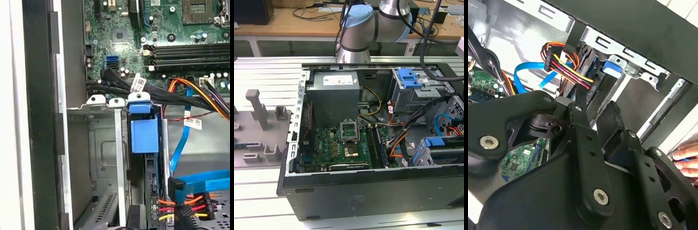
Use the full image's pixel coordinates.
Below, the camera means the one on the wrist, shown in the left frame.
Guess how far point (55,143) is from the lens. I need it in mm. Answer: Depth: 181mm.
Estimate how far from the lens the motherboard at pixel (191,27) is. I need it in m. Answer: 0.319m.
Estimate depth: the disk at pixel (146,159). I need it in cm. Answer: The disk at pixel (146,159) sits about 18.8cm away.
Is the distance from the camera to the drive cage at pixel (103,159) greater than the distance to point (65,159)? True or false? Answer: True.
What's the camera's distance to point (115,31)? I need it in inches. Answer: Around 13.1in.
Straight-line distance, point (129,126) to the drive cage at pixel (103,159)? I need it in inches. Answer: ~6.6in
